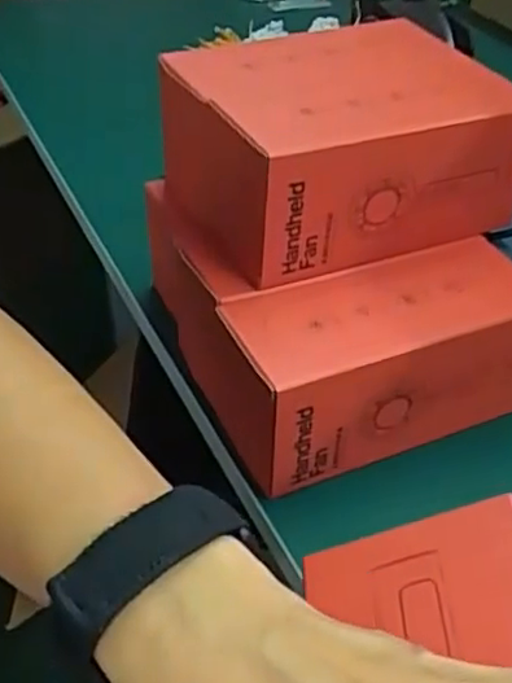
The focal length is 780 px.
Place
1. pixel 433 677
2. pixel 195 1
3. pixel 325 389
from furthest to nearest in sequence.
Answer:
pixel 195 1
pixel 325 389
pixel 433 677

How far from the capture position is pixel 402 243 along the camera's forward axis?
46.7 cm

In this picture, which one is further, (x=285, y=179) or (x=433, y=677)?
(x=285, y=179)

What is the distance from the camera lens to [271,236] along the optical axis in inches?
16.69

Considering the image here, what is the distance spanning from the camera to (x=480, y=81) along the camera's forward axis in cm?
46.4

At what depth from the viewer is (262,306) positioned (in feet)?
1.436

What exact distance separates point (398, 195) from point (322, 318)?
0.086 m

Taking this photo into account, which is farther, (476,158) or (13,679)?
(13,679)

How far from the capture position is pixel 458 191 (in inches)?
18.16

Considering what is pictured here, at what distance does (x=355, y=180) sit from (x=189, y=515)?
0.248 m

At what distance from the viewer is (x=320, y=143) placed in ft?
1.310

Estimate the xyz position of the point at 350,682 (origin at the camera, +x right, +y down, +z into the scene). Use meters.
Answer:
(0.024, 0.088, 0.199)

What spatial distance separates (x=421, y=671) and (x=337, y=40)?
0.417 metres

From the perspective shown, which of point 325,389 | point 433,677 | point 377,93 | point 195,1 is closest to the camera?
point 433,677

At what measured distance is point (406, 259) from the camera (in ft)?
1.551

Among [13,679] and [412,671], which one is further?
[13,679]

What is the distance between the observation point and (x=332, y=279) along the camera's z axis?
45.1cm

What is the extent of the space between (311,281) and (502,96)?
0.153m

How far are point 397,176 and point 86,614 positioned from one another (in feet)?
0.994

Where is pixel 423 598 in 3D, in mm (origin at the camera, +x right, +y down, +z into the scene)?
(58, 88, 266)

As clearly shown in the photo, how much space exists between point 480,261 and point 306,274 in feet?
0.354

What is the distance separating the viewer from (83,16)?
3.798 ft

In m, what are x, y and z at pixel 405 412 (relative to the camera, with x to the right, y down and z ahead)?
(0.084, 0.040, 0.434)
